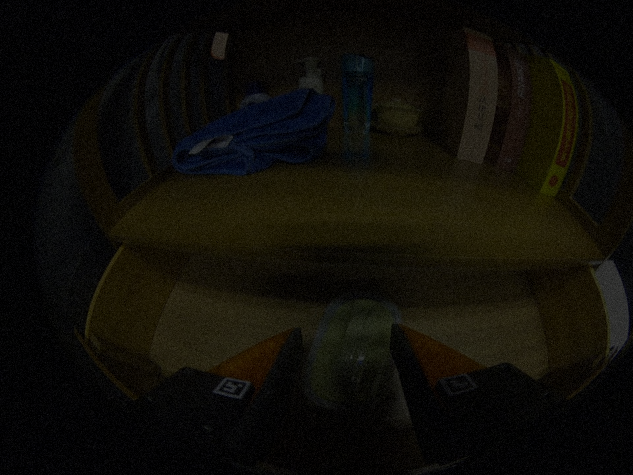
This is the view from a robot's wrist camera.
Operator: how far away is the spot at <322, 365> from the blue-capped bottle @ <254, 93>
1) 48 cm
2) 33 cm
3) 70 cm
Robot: 1
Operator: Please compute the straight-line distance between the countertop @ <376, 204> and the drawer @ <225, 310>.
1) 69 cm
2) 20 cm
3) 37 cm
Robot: 2
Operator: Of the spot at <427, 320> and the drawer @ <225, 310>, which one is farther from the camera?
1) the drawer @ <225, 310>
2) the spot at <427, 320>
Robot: 1
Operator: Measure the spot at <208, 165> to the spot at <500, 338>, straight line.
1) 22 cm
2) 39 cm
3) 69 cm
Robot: 2
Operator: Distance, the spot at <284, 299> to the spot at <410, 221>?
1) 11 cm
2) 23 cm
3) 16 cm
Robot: 3
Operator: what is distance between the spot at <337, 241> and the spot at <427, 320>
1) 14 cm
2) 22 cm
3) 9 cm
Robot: 1
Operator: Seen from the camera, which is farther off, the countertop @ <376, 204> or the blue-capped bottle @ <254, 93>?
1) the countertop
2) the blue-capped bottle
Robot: 2
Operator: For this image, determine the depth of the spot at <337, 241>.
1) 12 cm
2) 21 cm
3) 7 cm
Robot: 1
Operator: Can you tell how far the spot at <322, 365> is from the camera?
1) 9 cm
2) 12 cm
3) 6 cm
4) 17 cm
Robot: 2
